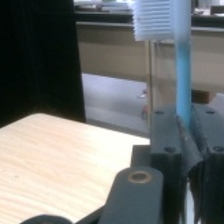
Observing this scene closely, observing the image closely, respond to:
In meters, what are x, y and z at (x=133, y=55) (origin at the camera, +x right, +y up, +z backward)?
(0.135, 0.351, -1.838)

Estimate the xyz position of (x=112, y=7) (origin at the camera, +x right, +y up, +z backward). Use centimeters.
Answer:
(0.8, 61.8, -176.6)

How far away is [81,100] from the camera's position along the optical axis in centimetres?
158.3

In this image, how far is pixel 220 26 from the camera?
3.386ft

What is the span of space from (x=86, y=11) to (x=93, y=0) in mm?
388

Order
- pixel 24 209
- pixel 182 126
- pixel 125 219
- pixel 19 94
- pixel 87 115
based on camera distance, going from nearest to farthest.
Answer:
pixel 125 219 < pixel 182 126 < pixel 24 209 < pixel 19 94 < pixel 87 115

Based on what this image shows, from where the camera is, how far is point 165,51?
1.707 m

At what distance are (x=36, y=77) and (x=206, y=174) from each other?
157.6cm

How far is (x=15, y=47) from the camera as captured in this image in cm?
157.3

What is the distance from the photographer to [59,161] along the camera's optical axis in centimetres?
53.2

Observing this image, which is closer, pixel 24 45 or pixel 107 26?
pixel 24 45

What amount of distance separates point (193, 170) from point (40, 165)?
0.473 meters

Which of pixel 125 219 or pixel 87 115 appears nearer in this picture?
pixel 125 219

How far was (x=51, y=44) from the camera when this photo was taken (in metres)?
1.521

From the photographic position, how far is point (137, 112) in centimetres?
223.8

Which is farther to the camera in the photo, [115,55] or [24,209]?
[115,55]

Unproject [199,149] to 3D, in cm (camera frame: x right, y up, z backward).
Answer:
(2.6, -1.1, -8.5)

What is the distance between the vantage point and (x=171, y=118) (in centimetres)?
10.5

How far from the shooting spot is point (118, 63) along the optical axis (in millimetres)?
1929

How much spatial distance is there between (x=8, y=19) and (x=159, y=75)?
2.836 ft

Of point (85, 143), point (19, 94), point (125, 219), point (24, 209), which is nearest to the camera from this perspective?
point (125, 219)

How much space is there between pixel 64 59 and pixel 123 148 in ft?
3.449

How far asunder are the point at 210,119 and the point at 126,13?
4.814ft
